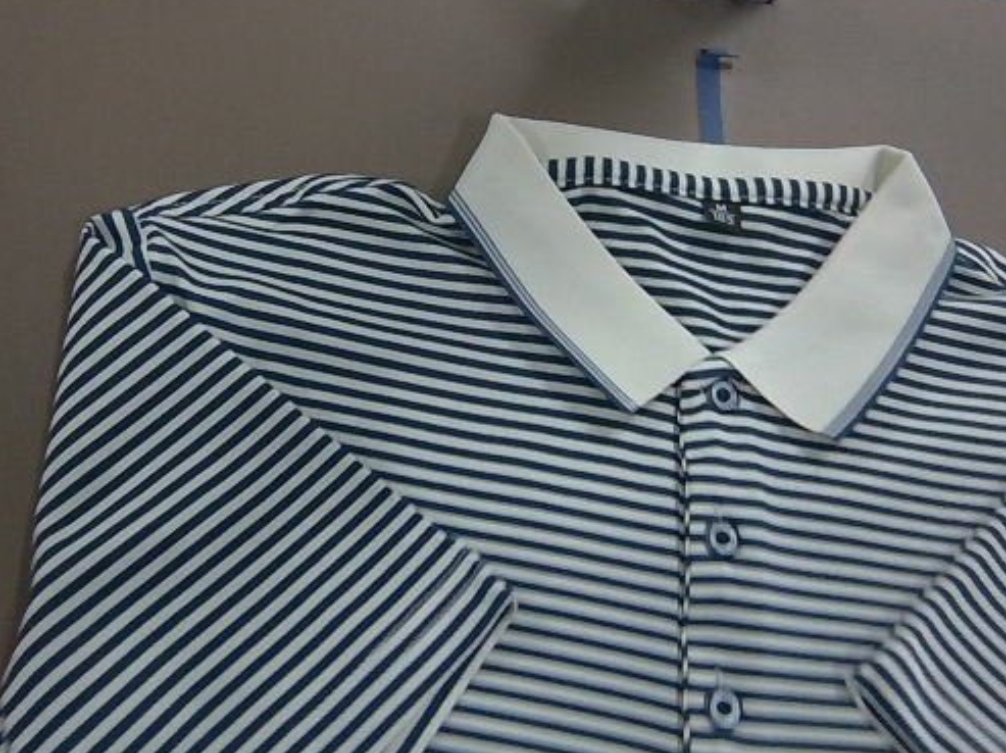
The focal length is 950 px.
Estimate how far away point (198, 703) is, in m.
0.257
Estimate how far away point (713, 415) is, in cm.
31.9
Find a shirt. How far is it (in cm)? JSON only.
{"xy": [651, 456], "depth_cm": 31.3}
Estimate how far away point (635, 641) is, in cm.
28.6
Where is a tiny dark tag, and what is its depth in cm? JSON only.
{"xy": [723, 217], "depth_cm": 35.3}
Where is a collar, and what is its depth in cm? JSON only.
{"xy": [819, 360], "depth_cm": 33.3}
